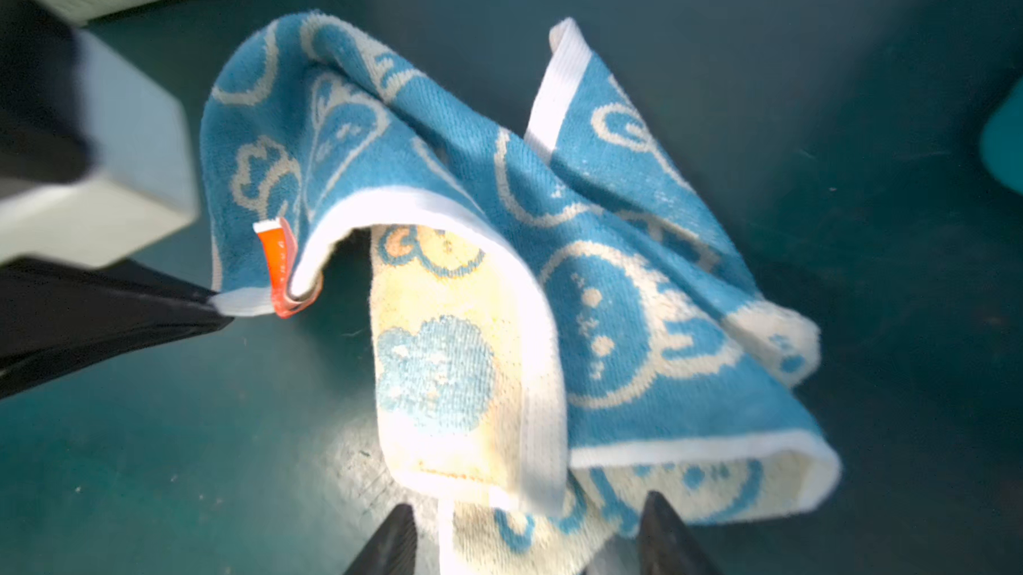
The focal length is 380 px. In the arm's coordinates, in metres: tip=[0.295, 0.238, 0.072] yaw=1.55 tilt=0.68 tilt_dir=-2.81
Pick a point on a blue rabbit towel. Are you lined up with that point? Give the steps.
Blue rabbit towel: pixel (582, 343)
Spot straight below the gripper: (528, 496)
Error right in the picture ≈ 0.019 m
Error up in the picture ≈ 0.044 m
Picture right, in the arm's axes = (cos(yaw), sin(yaw)) = (cos(1.55), sin(1.55)) = (0.021, 1.000)
Picture up, in the arm's axes = (-sin(yaw), cos(yaw)) = (-1.000, 0.021)
Move = error right × picture right + error up × picture up = 0.019 × (0.021, 1.000) + 0.044 × (-1.000, 0.021) = (-0.044, 0.020) m
Goal = tip + move = (0.295, 0.238) + (-0.044, 0.020) = (0.251, 0.258) m
Distance to move = √((-0.044)² + 0.020²) = 0.048 m
Lined up (within 0.02 m)? 0.048 ≥ 0.02, so no
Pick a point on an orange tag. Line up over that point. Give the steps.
Orange tag: pixel (275, 234)
Spot straight below the gripper: (528, 496)
Error right in the picture ≈ -0.100 m
Error up in the picture ≈ 0.087 m
Picture right, in the arm's axes = (cos(yaw), sin(yaw)) = (cos(1.55), sin(1.55)) = (0.021, 1.000)
Picture up, in the arm's axes = (-sin(yaw), cos(yaw)) = (-1.000, 0.021)
Move = error right × picture right + error up × picture up = -0.100 × (0.021, 1.000) + 0.087 × (-1.000, 0.021) = (-0.089, -0.098) m
Goal = tip + move = (0.295, 0.238) + (-0.089, -0.098) = (0.206, 0.140) m
Distance to move = √((-0.089)² + (-0.098)²) = 0.132 m
Lined up to begin with (within 0.02 m)? 0.132 ≥ 0.02, so no
